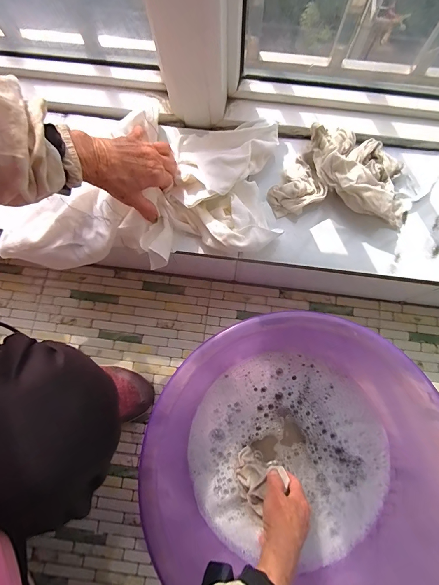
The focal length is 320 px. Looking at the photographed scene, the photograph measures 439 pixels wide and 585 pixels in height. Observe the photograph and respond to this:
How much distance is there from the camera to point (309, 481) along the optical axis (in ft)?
1.593

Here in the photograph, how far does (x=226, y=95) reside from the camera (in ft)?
1.568

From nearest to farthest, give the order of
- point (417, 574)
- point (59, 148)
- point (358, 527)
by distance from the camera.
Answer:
point (59, 148) < point (417, 574) < point (358, 527)

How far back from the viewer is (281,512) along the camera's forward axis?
37.8cm

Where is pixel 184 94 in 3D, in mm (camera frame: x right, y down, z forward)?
(-53, -303, 475)

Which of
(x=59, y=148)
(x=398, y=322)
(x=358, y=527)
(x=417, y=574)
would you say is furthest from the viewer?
(x=398, y=322)

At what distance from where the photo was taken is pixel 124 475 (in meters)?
0.514

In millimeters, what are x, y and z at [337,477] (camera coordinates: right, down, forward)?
(176, 276, 480)

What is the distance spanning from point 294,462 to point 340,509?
0.085 m

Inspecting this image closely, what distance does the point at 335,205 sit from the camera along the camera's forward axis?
0.469 m

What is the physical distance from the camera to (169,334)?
0.560m

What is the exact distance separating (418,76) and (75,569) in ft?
3.104

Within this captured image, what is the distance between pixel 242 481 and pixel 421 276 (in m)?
0.386

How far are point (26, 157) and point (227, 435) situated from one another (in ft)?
1.444

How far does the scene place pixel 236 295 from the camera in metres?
0.569

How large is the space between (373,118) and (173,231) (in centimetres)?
35.2

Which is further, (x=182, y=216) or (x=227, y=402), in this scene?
(x=227, y=402)

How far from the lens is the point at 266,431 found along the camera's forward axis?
49.9 cm

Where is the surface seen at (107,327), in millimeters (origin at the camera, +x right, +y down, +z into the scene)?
(-197, 61, 565)

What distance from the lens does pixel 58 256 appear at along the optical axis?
45.5 centimetres

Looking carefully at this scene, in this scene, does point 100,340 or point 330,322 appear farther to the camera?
point 100,340

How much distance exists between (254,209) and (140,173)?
0.534 ft
